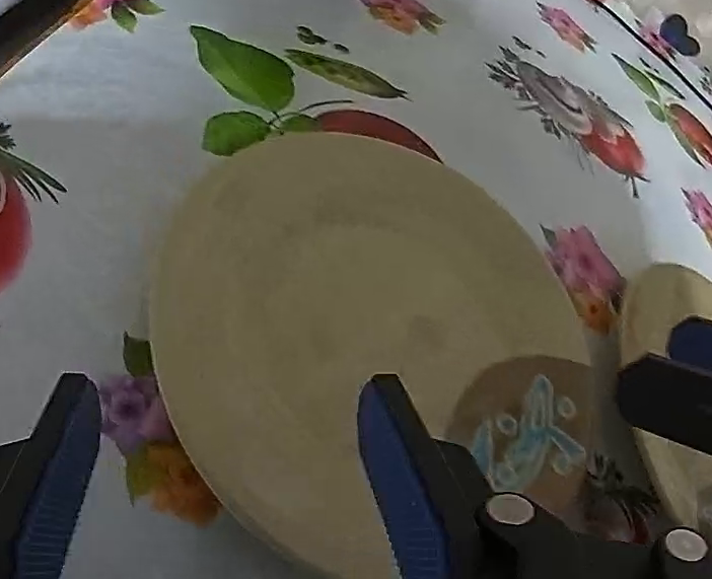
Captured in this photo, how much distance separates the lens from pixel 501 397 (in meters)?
0.19

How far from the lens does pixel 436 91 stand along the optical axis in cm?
28.4

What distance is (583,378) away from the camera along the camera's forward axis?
20.5 centimetres

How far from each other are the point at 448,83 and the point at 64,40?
18.0 cm

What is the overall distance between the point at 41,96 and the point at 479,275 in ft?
0.53

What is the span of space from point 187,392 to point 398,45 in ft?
0.71

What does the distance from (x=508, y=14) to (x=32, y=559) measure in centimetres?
40.7

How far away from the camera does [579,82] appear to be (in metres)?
0.37

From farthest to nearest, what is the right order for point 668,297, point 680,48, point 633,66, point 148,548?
1. point 680,48
2. point 633,66
3. point 668,297
4. point 148,548

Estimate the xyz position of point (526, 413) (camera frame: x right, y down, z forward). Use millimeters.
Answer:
(56, 39, 193)

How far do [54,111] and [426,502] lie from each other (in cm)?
16.9

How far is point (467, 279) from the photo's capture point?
0.699 feet

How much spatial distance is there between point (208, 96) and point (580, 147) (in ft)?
0.68

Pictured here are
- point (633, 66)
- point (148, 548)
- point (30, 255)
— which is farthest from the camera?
point (633, 66)

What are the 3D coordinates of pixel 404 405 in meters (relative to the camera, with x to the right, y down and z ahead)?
(0.009, 0.021, 0.111)

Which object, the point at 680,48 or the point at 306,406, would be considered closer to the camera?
the point at 306,406

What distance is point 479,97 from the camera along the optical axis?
0.30 meters

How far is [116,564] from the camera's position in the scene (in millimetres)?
130

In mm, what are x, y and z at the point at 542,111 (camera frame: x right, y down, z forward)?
(105, -94, 322)

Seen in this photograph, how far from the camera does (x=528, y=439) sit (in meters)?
0.19

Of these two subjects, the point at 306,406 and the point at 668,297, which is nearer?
the point at 306,406

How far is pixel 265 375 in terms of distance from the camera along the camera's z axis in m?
0.16
